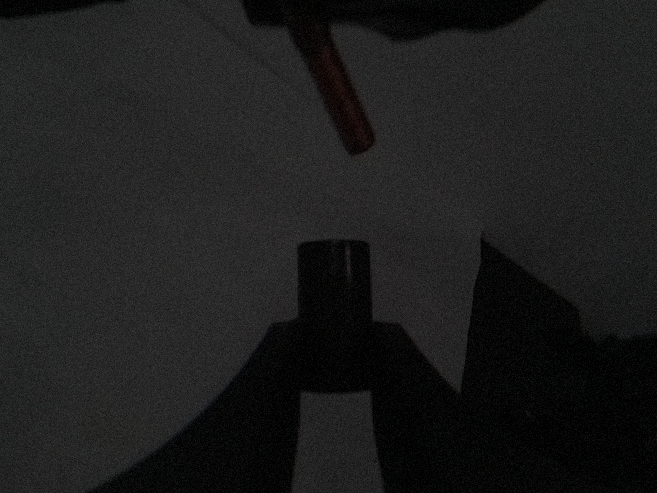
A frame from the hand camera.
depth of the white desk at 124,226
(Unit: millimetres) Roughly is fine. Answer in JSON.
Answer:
{"estimate_mm": 419}
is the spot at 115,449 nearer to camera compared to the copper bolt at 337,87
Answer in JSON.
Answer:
{"estimate": false}
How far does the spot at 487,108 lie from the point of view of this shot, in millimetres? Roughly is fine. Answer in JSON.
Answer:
{"estimate_mm": 623}
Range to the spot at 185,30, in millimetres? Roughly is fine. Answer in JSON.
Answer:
{"estimate_mm": 683}
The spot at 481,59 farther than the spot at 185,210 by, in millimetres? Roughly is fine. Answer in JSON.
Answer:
{"estimate_mm": 131}
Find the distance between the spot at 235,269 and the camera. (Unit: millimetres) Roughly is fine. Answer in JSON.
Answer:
{"estimate_mm": 449}
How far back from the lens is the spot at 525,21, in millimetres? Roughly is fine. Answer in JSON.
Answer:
{"estimate_mm": 558}
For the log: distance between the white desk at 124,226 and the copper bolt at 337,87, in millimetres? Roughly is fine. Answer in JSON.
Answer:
{"estimate_mm": 343}
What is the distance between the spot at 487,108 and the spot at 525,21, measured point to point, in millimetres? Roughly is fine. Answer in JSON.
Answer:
{"estimate_mm": 105}
